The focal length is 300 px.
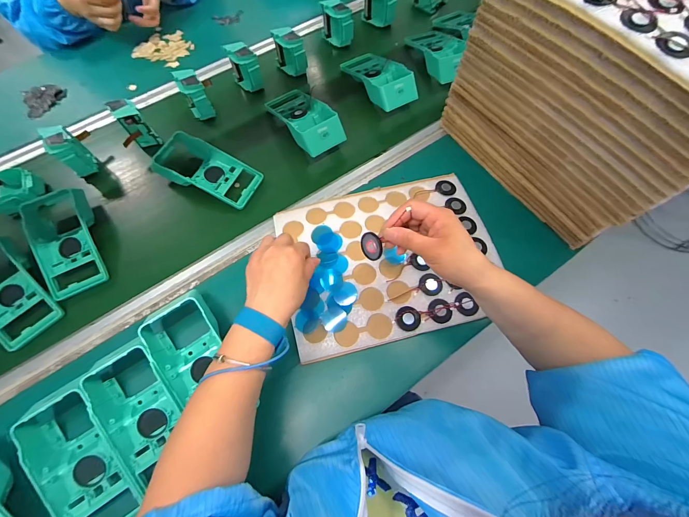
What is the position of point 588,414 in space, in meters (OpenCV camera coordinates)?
(0.227, 0.145, 0.282)

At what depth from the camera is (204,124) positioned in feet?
2.054

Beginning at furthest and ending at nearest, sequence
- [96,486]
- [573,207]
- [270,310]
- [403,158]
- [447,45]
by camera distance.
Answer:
[447,45] → [403,158] → [573,207] → [96,486] → [270,310]

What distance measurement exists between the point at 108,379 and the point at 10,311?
211 millimetres

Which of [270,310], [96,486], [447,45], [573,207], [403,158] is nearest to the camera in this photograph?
[270,310]

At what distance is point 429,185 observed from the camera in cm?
51.6

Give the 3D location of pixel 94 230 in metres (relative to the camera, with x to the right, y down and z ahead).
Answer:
(-0.422, -0.047, 0.512)

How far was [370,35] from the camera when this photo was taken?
75.7 centimetres

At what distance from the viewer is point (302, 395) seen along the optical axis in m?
0.409

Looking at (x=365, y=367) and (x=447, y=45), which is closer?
(x=365, y=367)

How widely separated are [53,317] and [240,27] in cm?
74.7

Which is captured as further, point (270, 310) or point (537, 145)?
point (537, 145)

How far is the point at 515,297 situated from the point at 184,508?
0.354 metres

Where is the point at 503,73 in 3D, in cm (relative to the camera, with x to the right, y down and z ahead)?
(21.6, -25.1, 41.3)

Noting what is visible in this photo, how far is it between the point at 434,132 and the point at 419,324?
378 mm

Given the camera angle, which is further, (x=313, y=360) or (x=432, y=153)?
(x=432, y=153)

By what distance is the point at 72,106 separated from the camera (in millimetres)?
662

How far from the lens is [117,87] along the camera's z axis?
0.676 metres

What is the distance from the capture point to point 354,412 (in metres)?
0.408

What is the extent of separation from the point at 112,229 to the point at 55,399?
0.277 m

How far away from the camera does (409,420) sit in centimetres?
31.8

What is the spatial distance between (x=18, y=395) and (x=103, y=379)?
137 mm

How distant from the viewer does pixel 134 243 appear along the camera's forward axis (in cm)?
52.4
